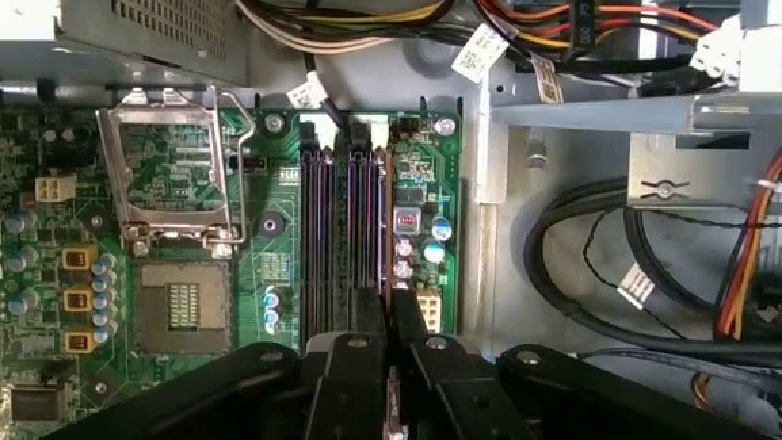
Prompt: Which side of the green motherboard at (69, 318) would you tap to send it toward the middle of the picture, left or right?
Response: left

Prompt: Is a small leftward camera yaw a good way to centre the square processor socket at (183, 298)?
Response: yes

Prompt: Is the square processor socket closer to the image's right edge than to its left edge?
Response: no

